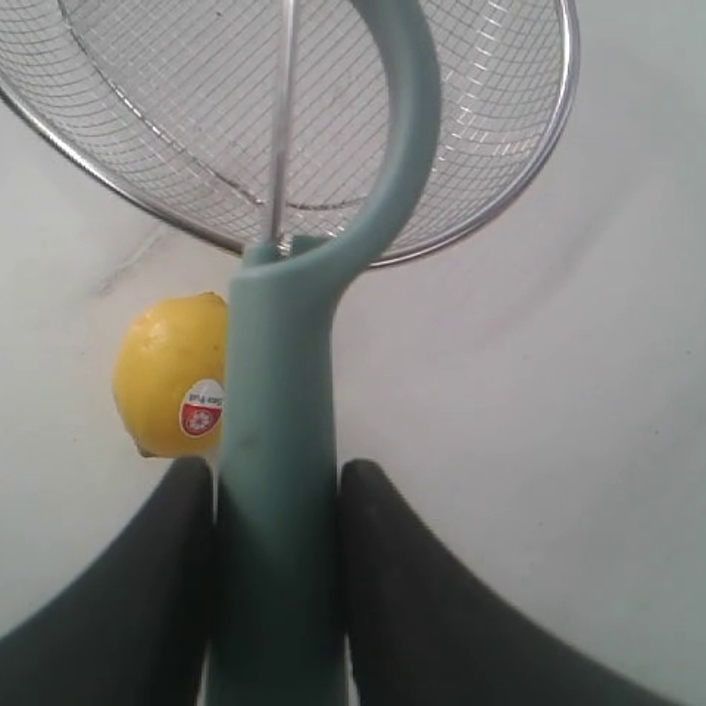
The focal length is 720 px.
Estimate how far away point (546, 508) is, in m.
0.311
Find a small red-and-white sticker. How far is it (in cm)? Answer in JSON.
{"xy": [203, 403], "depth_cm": 27.7}
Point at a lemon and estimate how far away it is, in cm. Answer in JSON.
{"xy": [171, 359], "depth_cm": 27.7}
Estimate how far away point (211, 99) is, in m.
0.351
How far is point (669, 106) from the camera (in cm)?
35.3
